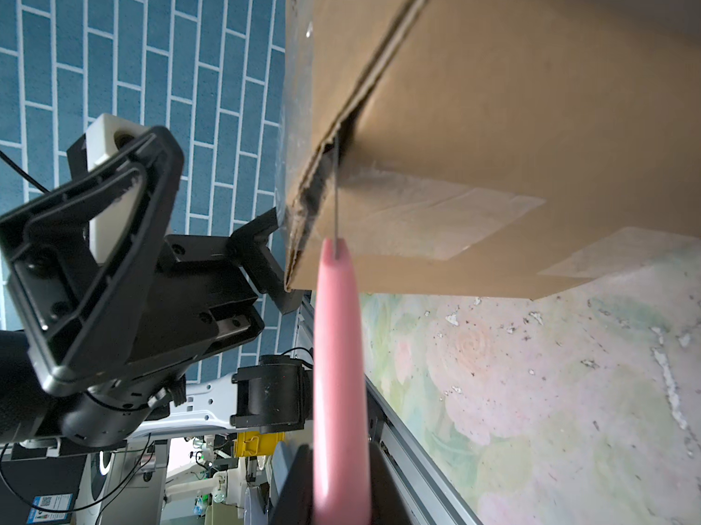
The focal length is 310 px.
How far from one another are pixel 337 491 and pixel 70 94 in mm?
700

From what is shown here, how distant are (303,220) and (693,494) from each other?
7.81 inches

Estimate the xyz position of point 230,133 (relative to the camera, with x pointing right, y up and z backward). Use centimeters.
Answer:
(-23.2, 23.1, -60.8)

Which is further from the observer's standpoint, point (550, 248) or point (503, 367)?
point (503, 367)

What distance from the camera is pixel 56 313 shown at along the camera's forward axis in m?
0.098

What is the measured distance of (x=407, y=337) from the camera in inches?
13.29

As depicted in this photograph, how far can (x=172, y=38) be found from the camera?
545 mm

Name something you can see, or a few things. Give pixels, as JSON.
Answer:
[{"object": "thin blade", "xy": [336, 191]}]

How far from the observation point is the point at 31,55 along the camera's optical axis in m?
0.476

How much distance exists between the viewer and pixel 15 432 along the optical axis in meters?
0.143

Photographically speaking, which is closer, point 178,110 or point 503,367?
point 503,367

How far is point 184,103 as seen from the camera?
569 mm

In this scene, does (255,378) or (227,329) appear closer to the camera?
(227,329)

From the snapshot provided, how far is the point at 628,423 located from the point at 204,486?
138.0 cm

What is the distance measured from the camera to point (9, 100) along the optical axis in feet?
1.554

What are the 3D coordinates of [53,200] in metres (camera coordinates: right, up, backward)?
(-0.103, 0.020, -0.104)

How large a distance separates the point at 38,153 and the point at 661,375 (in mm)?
773

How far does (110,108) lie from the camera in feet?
1.726
